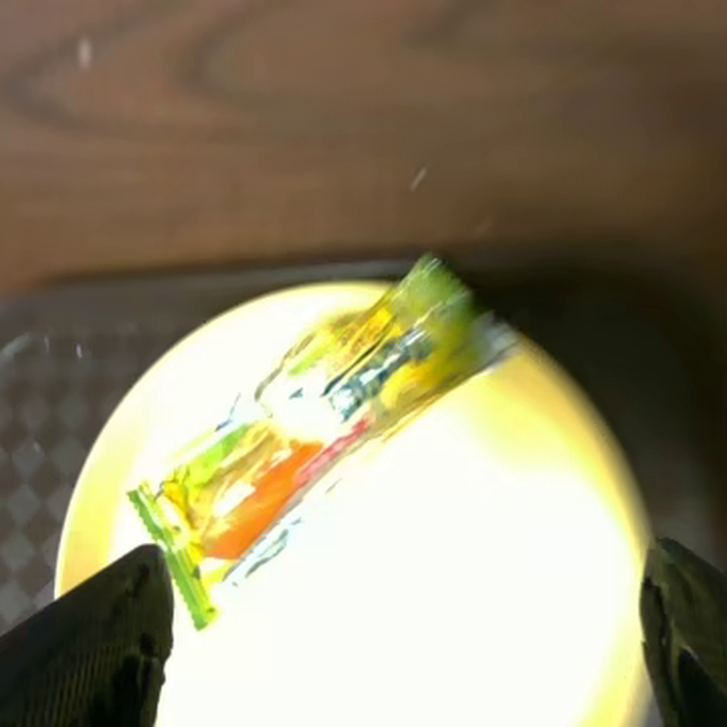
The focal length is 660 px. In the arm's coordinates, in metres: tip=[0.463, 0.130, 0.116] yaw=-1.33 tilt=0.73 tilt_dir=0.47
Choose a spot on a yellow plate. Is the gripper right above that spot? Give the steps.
Yellow plate: pixel (437, 612)
Where the gripper would land: (468, 571)
Gap right in the image ≈ -0.010 m
Gap up in the image ≈ -0.013 m
Image right, in the arm's axes = (cos(yaw), sin(yaw)) = (cos(-1.33), sin(-1.33)) = (0.238, -0.971)
Image up, in the arm's axes = (-sin(yaw), cos(yaw)) = (0.971, 0.238)
Move = gap right × image right + gap up × image up = -0.010 × (0.238, -0.971) + (-0.013) × (0.971, 0.238) = (-0.015, 0.007) m
New position = tip + move = (0.463, 0.130) + (-0.015, 0.007) = (0.448, 0.137) m
Distance to move = √((-0.015)² + 0.007²) = 0.017 m
Lined up (within 0.02 m)? 0.017 < 0.02, so yes
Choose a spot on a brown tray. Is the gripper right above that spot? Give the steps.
Brown tray: pixel (47, 356)
Where the gripper would land: (468, 571)
Gap right in the image ≈ -0.166 m
Gap up in the image ≈ 0.079 m
Image right, in the arm's axes = (cos(yaw), sin(yaw)) = (cos(-1.33), sin(-1.33)) = (0.238, -0.971)
Image up, in the arm's axes = (-sin(yaw), cos(yaw)) = (0.971, 0.238)
Move = gap right × image right + gap up × image up = -0.166 × (0.238, -0.971) + 0.079 × (0.971, 0.238) = (0.037, 0.180) m
New position = tip + move = (0.463, 0.130) + (0.037, 0.180) = (0.500, 0.310) m
Distance to move = √(0.037² + 0.180²) = 0.184 m
Lined up (within 0.02 m)? 0.184 ≥ 0.02, so no
